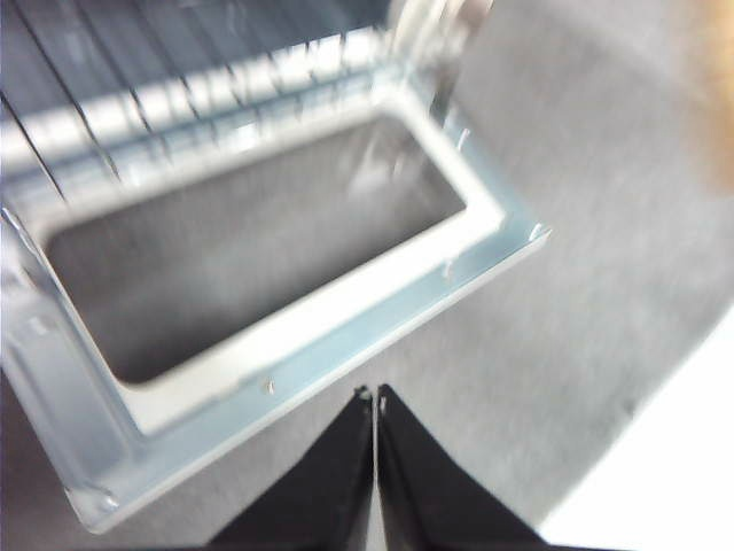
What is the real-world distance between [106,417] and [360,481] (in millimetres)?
163

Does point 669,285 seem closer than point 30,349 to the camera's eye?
No

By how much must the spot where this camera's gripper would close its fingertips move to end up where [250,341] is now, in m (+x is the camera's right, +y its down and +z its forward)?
(-0.061, 0.002, 0.125)

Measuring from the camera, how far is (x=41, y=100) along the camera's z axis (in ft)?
0.729

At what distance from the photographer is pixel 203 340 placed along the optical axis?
11.11 inches

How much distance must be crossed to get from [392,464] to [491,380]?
0.259 meters

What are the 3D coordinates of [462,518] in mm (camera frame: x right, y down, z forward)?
(12, 33, 70)

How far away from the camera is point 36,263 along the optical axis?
233 millimetres

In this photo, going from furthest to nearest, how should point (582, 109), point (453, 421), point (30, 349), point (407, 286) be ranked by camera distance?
point (582, 109) → point (453, 421) → point (407, 286) → point (30, 349)

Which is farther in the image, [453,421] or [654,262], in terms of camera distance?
[654,262]

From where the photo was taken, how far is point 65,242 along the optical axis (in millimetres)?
280

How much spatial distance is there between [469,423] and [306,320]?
125 millimetres

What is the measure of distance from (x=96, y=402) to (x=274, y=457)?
0.307ft

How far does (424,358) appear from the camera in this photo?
1.061ft

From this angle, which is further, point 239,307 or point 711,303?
point 711,303

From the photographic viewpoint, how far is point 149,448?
8.41 inches

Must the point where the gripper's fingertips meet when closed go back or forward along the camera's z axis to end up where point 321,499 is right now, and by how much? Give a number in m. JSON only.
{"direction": "back", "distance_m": 0.048}

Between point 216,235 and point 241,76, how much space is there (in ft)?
0.300

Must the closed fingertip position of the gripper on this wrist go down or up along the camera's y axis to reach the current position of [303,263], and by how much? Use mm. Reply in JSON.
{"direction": "up", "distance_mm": 37}

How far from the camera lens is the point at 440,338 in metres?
0.334

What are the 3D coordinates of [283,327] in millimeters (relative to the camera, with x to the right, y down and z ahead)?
(-45, 26, 257)

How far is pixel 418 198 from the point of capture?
0.377 metres

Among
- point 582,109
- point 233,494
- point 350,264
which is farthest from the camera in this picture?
point 582,109

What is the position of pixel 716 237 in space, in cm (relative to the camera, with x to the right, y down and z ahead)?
(31.1, -3.6, 47.7)

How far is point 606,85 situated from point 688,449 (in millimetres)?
349

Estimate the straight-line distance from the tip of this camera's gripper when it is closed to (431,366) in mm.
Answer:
204

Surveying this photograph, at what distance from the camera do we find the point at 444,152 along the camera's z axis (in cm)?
40.3
